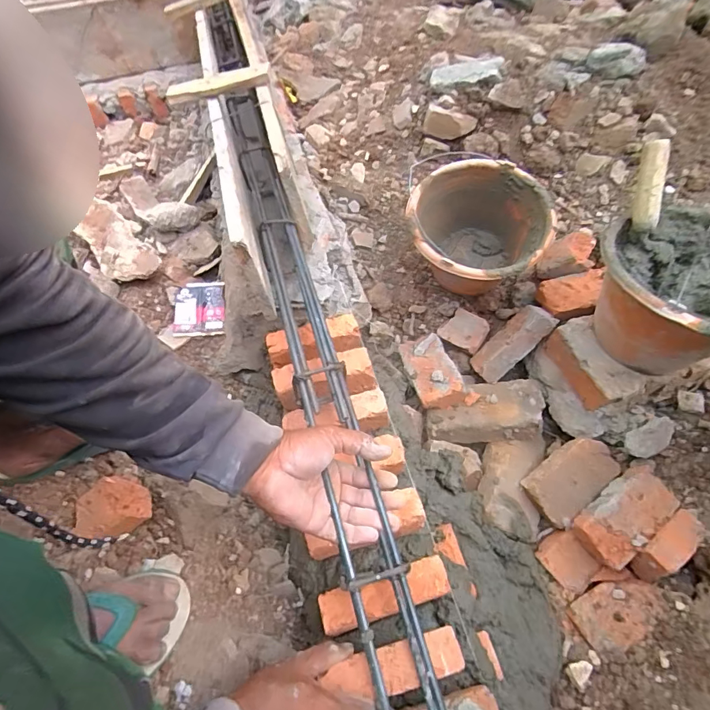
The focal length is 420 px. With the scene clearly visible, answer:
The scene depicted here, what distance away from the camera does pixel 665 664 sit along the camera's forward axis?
1.872 ft

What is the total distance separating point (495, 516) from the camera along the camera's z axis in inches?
27.16

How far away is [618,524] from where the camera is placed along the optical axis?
25.32 inches

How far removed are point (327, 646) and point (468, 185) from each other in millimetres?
792

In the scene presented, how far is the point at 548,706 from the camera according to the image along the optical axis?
0.560 m

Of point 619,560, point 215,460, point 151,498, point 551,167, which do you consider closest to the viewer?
point 215,460

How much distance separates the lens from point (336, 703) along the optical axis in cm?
40.1

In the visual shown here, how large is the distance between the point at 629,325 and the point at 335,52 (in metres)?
1.093

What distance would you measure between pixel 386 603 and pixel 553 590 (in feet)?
1.138

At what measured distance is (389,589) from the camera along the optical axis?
50.0cm

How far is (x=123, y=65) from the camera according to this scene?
1159 millimetres

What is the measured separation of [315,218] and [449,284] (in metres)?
0.311

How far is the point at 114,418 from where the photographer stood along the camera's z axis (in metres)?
0.336

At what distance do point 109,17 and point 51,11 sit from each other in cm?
14.8

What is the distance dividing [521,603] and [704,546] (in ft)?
0.919

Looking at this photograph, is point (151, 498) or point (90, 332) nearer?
point (90, 332)

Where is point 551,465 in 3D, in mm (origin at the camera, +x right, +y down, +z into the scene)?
(334, 187, 716)

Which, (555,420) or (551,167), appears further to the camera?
(551,167)

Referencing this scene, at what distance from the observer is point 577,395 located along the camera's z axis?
0.746 metres

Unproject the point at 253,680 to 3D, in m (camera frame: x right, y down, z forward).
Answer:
(-0.099, 0.316, 0.409)

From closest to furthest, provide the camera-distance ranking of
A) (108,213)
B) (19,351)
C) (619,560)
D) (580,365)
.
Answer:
(19,351) < (619,560) < (580,365) < (108,213)

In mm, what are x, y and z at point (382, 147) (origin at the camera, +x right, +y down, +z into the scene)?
(64, -485, 986)

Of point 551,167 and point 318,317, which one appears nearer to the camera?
point 318,317
